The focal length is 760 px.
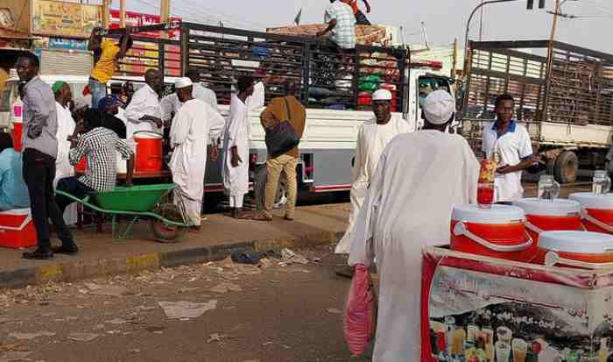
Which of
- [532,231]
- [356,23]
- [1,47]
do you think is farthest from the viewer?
[1,47]

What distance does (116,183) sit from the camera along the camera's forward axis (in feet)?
29.2

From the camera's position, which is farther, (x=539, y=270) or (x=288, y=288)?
(x=288, y=288)

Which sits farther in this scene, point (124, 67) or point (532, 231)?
point (124, 67)

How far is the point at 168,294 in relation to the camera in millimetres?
6656

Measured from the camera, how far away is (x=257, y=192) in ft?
34.8

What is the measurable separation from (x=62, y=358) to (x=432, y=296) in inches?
111

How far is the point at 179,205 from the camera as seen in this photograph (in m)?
8.78

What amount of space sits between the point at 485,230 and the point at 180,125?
6.17 m

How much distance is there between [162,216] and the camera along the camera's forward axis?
8.19 metres

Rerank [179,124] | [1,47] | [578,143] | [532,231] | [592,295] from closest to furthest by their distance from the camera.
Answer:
[592,295]
[532,231]
[179,124]
[578,143]
[1,47]

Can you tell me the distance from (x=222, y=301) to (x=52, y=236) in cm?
290

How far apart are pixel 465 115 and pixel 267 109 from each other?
31.5 ft

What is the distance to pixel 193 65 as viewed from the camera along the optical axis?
10133 millimetres

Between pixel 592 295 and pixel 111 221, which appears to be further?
pixel 111 221

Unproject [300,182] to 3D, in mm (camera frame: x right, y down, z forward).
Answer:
(-88, 27, 11711)

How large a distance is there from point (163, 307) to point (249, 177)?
4.90 m

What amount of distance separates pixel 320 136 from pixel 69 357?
7.29 m

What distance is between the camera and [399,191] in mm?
3754

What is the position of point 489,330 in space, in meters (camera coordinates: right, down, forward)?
(0.69, 0.56, 2.86)

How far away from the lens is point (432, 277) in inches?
123

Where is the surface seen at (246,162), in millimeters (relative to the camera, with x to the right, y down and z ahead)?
(-788, -241, 9953)

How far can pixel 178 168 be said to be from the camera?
8852 millimetres
